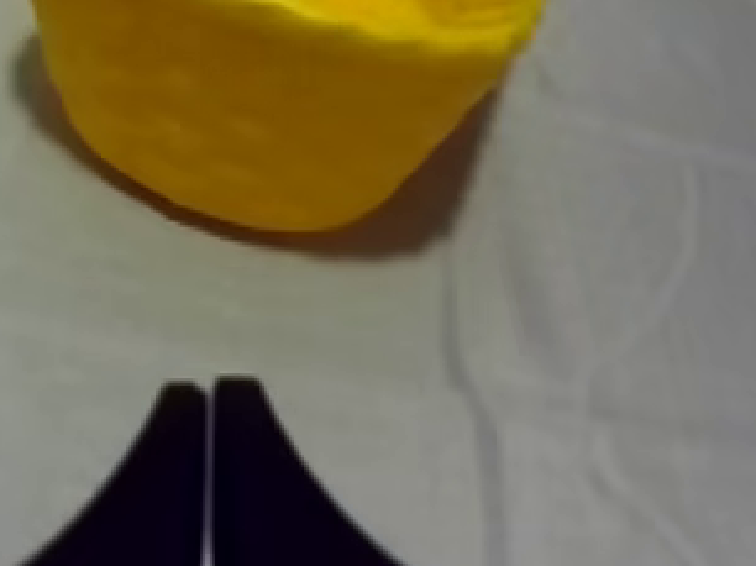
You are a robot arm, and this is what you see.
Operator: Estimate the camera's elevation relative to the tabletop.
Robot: 10 inches
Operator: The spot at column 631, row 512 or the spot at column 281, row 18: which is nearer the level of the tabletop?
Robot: The spot at column 631, row 512
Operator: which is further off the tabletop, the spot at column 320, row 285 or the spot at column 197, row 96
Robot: The spot at column 197, row 96
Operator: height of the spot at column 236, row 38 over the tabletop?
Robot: 4 inches
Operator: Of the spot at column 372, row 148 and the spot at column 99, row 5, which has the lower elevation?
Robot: The spot at column 372, row 148
